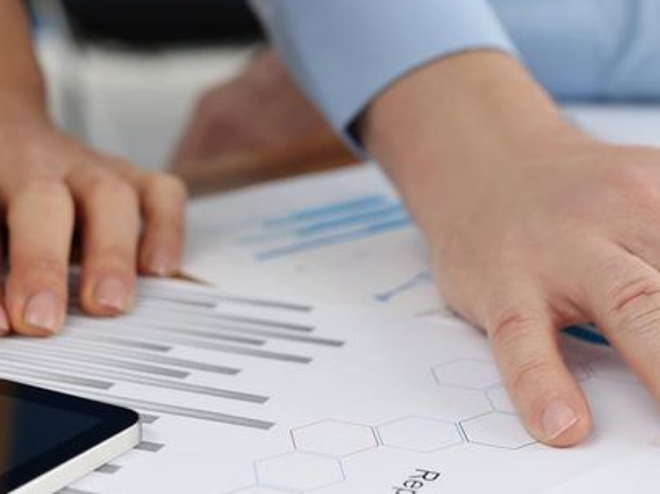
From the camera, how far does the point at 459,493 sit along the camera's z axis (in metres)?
0.41

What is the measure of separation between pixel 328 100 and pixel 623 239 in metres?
0.22

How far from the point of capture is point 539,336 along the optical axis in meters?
0.49

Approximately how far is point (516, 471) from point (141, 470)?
108 millimetres

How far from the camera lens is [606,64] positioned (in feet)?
3.04

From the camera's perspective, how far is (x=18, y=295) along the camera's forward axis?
565mm

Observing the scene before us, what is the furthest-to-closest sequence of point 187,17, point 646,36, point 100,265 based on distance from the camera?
point 187,17 > point 646,36 > point 100,265

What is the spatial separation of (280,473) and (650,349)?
0.43ft

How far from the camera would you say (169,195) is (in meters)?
0.66

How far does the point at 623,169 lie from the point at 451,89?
0.12 meters

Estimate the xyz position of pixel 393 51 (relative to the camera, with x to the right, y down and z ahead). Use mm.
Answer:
(30, -90, 675)

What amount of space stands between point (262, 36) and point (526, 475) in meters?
1.94

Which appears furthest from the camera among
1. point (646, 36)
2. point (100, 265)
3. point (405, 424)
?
point (646, 36)

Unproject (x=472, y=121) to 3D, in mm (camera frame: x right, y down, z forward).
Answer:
(62, -55, 632)

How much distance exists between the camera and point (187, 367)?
51 cm

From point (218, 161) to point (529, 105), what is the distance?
24 centimetres

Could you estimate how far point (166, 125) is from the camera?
8.89ft

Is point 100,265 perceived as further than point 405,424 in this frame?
Yes

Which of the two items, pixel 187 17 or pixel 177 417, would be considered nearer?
pixel 177 417

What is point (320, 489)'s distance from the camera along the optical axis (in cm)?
41

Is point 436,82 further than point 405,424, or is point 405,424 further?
point 436,82

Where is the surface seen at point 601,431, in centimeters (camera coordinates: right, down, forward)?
(9, 6, 45)

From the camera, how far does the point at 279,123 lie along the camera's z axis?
3.24 ft
